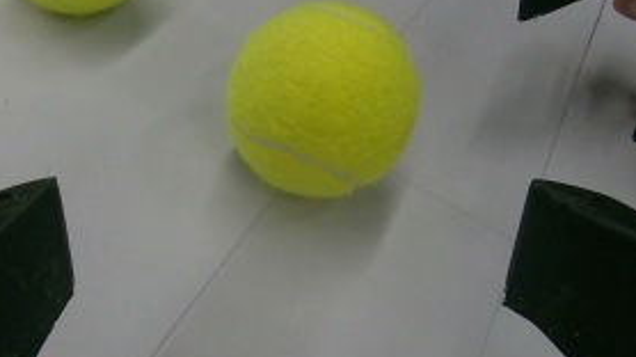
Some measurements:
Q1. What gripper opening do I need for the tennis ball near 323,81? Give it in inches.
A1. Around 2.5 inches.

